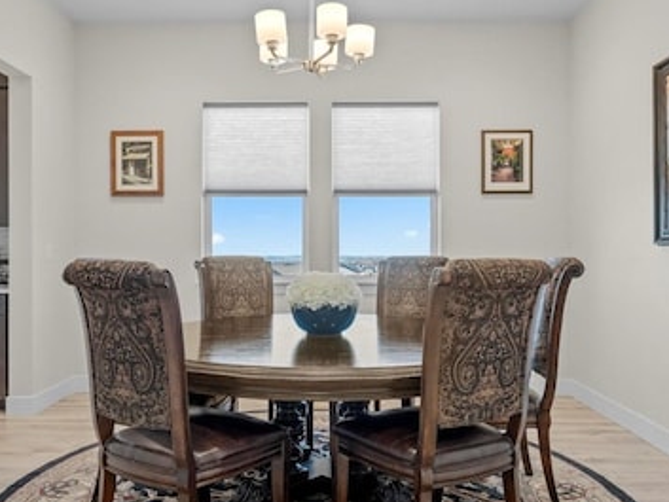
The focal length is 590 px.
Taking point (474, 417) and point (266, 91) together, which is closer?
point (474, 417)

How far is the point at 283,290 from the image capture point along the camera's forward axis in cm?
444

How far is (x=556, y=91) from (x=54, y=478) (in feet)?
13.8

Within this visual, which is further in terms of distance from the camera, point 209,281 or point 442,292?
point 209,281

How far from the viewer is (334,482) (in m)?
2.09

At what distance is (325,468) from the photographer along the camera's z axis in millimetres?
2658

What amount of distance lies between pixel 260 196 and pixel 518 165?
6.54 feet

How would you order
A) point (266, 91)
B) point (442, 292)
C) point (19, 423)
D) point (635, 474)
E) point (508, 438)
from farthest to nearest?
point (266, 91) → point (19, 423) → point (635, 474) → point (508, 438) → point (442, 292)

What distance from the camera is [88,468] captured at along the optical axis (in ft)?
9.51

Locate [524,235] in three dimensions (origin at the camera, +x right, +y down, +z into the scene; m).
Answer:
(1.45, -0.11, 4.58)

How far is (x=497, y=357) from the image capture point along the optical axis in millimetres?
1811

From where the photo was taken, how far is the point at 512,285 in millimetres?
1707

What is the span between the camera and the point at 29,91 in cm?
388

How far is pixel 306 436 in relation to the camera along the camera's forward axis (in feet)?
9.80

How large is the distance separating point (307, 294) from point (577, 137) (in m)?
3.03

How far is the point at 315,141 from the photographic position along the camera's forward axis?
454 cm

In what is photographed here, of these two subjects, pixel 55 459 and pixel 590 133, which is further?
pixel 590 133

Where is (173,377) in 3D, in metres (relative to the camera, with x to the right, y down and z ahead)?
(-0.47, 0.37, 1.68)

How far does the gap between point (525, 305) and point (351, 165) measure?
2907 mm

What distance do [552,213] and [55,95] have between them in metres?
3.80

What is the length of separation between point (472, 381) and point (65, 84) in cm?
390

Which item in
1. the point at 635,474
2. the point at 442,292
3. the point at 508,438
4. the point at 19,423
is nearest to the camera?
the point at 442,292

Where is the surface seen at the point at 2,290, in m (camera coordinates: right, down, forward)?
(-2.25, 0.27, 3.92)
